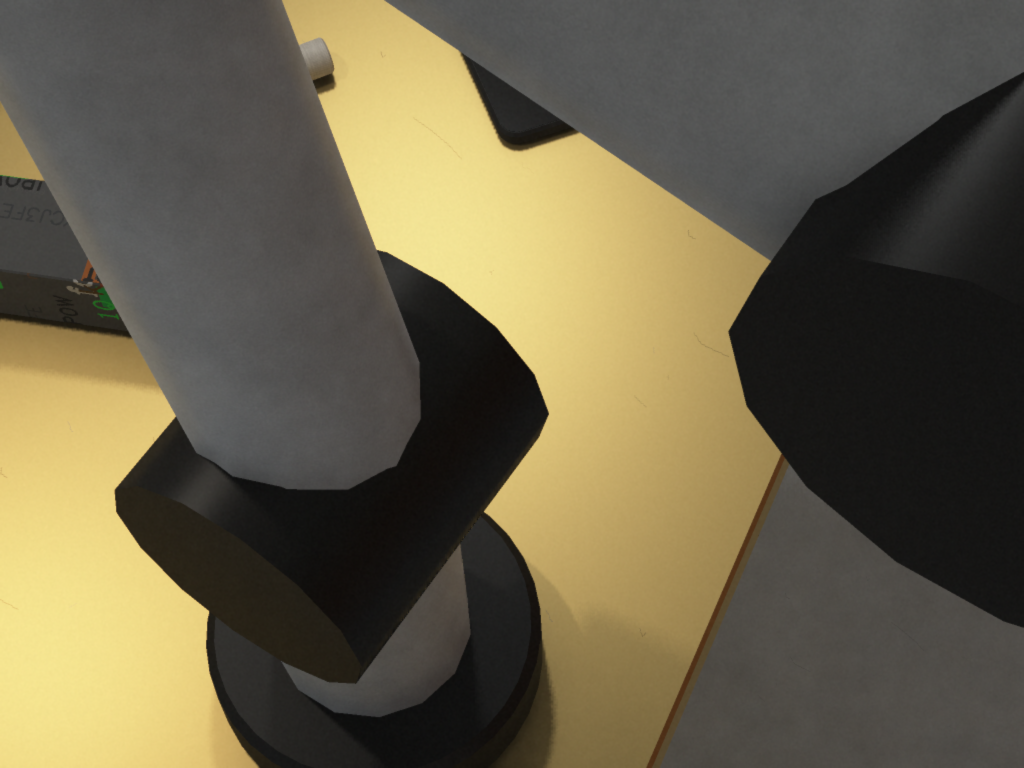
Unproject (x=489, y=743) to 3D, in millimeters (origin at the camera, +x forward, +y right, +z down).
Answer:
(856, -9, 144)

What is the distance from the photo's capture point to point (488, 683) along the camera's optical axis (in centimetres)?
86.1

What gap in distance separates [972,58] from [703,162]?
0.169 ft

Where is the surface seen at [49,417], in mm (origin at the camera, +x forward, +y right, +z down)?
(969, -210, 15)

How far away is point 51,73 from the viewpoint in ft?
1.754

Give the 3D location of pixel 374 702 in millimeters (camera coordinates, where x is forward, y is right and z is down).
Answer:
(842, -54, 125)

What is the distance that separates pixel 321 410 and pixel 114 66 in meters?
0.161

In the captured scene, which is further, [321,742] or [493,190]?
[493,190]

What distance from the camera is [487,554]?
88.9cm

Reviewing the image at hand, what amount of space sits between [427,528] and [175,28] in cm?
23.6

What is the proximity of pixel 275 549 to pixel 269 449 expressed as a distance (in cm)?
3.5

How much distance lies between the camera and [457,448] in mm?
719

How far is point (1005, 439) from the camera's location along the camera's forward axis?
1.189ft

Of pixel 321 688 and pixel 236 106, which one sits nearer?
pixel 236 106

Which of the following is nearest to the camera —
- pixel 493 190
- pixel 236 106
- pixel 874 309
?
pixel 874 309

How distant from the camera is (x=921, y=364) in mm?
360

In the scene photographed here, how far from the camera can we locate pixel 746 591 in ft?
5.740

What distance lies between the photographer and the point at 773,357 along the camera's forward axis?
387 millimetres

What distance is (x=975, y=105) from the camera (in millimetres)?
359

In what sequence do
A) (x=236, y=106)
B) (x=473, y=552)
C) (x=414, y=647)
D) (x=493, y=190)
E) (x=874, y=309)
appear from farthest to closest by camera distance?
1. (x=493, y=190)
2. (x=473, y=552)
3. (x=414, y=647)
4. (x=236, y=106)
5. (x=874, y=309)

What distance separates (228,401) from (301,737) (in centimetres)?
24.3

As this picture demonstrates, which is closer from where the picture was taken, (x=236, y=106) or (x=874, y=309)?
(x=874, y=309)

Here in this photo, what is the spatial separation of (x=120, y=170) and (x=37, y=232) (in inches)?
16.68
